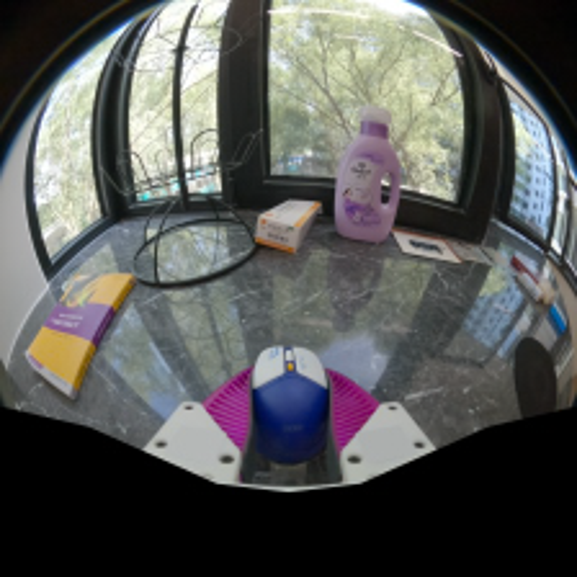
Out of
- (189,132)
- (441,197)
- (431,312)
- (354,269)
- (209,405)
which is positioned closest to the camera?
(209,405)

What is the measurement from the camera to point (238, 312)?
10.71 inches

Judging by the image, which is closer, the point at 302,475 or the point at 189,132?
the point at 302,475

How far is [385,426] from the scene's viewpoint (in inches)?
3.13

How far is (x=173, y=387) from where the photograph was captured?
18.5 centimetres

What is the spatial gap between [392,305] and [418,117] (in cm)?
49.3

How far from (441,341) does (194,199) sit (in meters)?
0.619

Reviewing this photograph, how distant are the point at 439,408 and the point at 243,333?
0.751 ft

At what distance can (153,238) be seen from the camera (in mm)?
438

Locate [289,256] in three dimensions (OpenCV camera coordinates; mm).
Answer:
(2, -53, 378)

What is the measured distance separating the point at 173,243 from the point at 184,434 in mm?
433

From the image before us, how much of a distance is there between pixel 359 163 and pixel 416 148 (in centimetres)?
25.1

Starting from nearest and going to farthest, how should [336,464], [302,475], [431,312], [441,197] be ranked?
[336,464] → [302,475] → [431,312] → [441,197]

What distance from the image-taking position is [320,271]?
1.126 feet

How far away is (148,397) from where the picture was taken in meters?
0.170

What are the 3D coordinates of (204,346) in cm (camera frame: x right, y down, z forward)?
(-9.2, 6.4, 22.9)

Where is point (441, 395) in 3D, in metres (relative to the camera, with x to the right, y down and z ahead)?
(0.159, 0.112, 0.172)

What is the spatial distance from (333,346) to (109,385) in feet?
0.856

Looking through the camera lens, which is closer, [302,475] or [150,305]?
[302,475]

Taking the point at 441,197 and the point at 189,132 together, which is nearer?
the point at 189,132

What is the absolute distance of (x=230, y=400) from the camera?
106mm

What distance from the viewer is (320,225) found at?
0.491 metres

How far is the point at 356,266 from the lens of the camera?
0.357 meters
